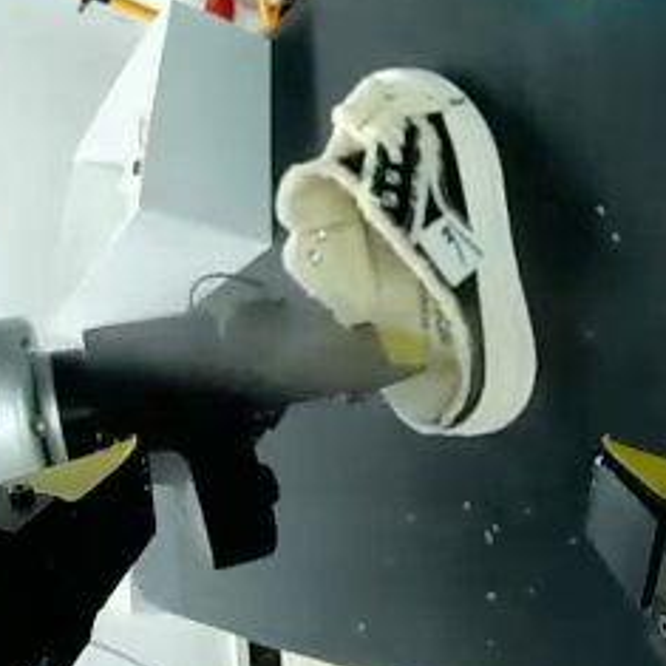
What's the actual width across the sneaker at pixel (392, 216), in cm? 12.4 cm
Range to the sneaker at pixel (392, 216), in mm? It's roughly 307 mm from the lens.
